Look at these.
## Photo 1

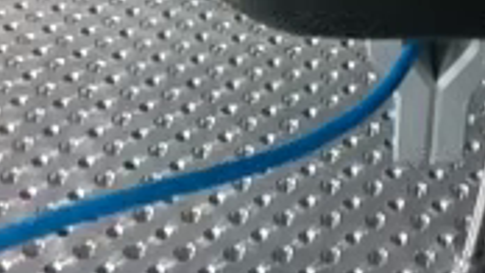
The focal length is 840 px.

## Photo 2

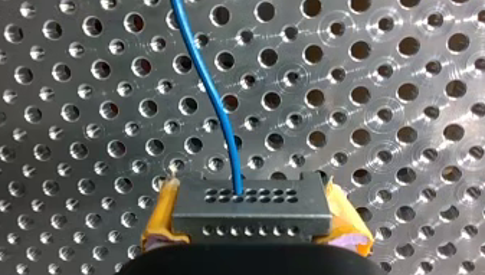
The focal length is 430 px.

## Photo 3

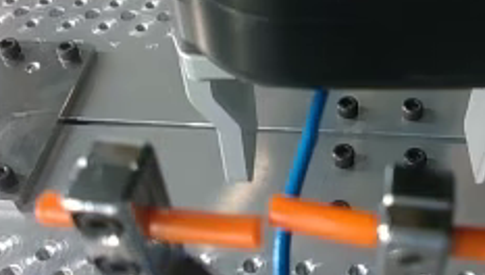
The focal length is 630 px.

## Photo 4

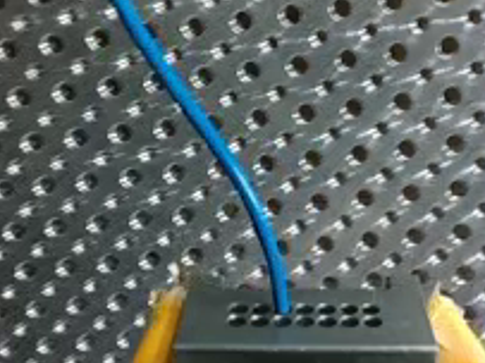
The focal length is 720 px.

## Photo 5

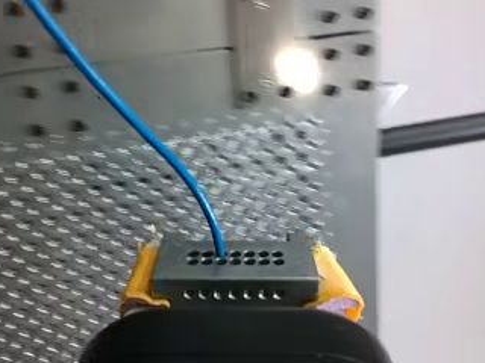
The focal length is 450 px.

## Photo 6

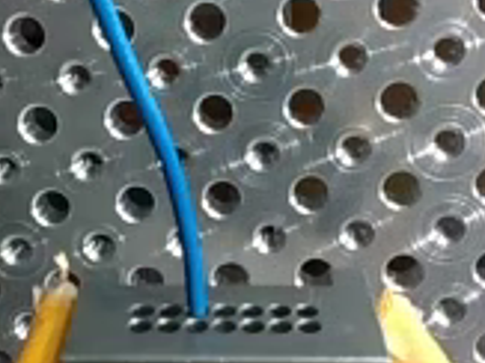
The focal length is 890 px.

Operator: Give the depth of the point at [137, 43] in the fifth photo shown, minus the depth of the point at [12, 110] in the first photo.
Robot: -6.6cm
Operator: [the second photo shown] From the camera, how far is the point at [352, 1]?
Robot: About 18.6cm
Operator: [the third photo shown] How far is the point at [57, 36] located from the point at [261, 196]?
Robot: About 15.6cm
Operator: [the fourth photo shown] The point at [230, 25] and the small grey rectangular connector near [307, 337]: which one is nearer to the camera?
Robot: The small grey rectangular connector near [307, 337]
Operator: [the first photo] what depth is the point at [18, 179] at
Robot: About 39.1cm
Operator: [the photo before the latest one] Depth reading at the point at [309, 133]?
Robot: About 40.6cm
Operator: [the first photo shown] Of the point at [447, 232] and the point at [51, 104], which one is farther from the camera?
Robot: The point at [51, 104]
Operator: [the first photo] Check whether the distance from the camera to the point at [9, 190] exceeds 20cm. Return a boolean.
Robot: True
